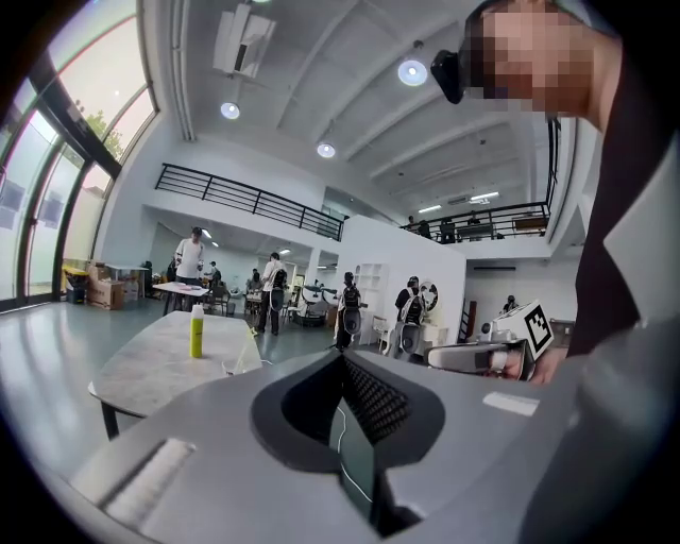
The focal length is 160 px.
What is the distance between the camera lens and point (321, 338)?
131.62 inches

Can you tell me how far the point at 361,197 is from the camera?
6.43 meters

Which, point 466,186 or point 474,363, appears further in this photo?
point 466,186

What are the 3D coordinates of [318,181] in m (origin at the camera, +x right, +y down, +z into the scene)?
(-0.777, -3.313, 5.365)

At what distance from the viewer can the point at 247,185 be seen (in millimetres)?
4029

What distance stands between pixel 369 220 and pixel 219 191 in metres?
4.49

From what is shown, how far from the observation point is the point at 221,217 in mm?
3660

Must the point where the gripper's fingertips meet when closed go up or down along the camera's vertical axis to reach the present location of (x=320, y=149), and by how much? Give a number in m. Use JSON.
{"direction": "up", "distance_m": 3.656}

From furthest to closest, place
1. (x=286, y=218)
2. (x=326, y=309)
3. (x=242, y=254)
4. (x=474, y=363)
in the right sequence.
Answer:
(x=242, y=254)
(x=286, y=218)
(x=326, y=309)
(x=474, y=363)

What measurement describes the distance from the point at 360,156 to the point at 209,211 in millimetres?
5571

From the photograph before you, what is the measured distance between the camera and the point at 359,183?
6319mm

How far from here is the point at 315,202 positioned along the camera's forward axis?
5380mm

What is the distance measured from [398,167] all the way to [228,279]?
30.056 feet

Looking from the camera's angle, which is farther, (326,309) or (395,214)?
(395,214)

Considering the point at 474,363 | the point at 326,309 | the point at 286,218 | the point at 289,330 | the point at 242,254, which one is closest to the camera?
the point at 474,363

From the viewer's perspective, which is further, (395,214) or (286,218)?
(395,214)

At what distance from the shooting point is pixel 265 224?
432.8cm

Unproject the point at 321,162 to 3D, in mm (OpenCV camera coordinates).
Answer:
(-683, -4144, 5333)

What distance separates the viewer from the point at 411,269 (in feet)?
10.65

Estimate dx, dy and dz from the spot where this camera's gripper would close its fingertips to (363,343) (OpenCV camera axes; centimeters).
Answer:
(52.6, 152.7, 322.2)

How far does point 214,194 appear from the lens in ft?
11.75

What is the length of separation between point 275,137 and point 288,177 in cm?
162.0

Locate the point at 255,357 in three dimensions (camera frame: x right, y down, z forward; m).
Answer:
(-0.436, 0.445, 0.721)

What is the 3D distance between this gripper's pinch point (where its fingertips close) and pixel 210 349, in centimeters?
93.3

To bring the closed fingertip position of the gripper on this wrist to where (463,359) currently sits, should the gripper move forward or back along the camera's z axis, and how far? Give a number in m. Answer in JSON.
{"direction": "forward", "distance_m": 0.045}

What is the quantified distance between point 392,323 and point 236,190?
5.42 m

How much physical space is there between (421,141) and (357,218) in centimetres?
351.5
